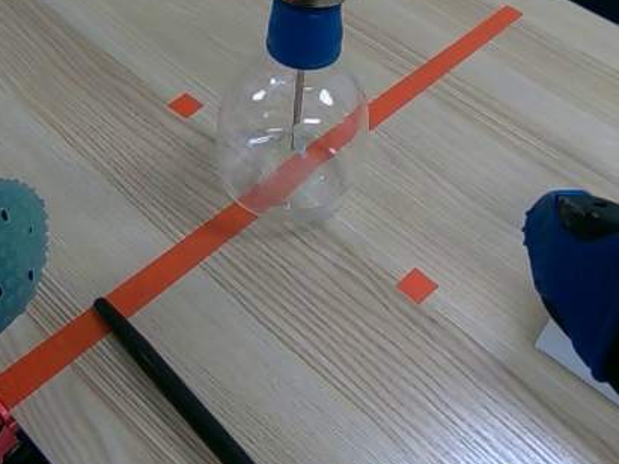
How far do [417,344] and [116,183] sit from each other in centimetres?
21.9

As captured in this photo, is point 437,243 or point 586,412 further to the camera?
point 437,243

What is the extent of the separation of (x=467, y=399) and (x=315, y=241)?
131 millimetres

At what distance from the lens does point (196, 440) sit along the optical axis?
304mm

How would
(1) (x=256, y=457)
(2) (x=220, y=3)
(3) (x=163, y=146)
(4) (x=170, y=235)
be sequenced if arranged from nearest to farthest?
(1) (x=256, y=457)
(4) (x=170, y=235)
(3) (x=163, y=146)
(2) (x=220, y=3)

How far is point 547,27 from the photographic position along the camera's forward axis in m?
0.543

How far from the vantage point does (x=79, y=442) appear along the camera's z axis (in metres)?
0.300

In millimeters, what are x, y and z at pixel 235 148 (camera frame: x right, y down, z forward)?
(-43, -49, 345)

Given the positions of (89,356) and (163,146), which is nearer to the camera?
(89,356)

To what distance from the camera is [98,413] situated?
0.308 metres

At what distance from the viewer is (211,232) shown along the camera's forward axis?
0.376 m

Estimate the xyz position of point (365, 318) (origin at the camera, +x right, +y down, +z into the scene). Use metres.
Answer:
(0.033, 0.051, 0.350)

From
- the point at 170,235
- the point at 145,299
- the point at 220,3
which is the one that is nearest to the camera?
the point at 145,299

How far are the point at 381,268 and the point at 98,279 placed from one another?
6.66 inches

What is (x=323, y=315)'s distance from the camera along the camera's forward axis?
0.349m

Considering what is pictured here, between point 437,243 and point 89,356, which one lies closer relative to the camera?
point 89,356

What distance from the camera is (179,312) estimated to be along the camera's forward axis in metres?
0.343

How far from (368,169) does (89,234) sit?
189mm

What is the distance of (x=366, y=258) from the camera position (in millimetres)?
375

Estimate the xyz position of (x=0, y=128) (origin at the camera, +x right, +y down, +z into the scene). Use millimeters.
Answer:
(-214, -72, 412)

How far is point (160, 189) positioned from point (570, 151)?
12.12 inches

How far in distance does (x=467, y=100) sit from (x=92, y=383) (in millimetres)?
342

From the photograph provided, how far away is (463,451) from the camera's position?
0.310 m
